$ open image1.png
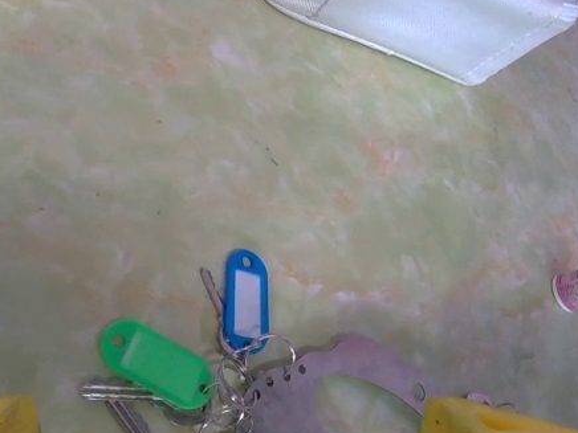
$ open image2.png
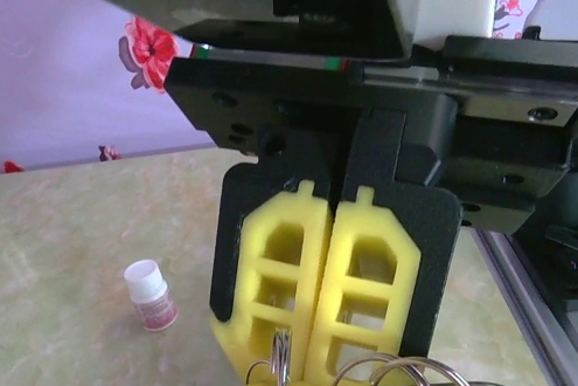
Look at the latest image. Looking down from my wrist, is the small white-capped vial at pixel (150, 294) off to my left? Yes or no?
yes
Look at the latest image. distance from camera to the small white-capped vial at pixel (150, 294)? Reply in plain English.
338 mm, roughly.
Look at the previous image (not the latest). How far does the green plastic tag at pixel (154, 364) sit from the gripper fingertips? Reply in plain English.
Close to 112 mm.
